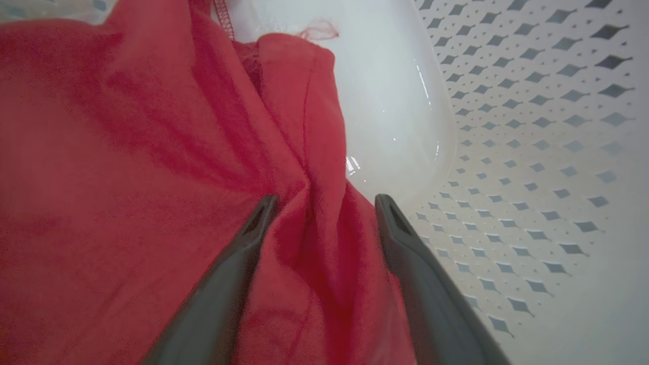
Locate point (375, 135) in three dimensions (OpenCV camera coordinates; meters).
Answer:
(0.039, -0.046, 0.192)

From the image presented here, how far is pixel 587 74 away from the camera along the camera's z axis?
111mm

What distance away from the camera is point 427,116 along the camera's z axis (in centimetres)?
18.7

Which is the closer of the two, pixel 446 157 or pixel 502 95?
pixel 502 95

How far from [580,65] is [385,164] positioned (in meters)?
0.119

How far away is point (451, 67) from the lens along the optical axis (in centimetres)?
16.6

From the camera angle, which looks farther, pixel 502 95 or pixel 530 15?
pixel 502 95

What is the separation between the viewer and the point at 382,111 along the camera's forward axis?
0.189 m

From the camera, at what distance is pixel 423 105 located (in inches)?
7.34

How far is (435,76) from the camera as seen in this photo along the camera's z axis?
6.97 inches

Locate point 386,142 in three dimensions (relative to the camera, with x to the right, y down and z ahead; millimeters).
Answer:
(47, -41, 193)

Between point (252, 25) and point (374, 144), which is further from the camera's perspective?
point (374, 144)

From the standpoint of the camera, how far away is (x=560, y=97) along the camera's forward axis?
12.3 cm

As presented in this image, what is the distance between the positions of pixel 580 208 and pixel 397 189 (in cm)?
10.1

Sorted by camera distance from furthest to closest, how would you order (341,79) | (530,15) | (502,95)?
(341,79), (502,95), (530,15)

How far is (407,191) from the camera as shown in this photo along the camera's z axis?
183 mm

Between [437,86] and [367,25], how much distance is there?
6.8cm

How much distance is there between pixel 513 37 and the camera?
0.130m

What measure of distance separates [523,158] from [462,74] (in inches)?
2.70

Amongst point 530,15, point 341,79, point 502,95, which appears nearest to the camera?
point 530,15

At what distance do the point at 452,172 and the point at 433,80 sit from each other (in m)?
0.070

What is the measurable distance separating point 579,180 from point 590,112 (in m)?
0.034

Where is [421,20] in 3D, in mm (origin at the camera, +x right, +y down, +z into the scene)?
(65, -120, 164)
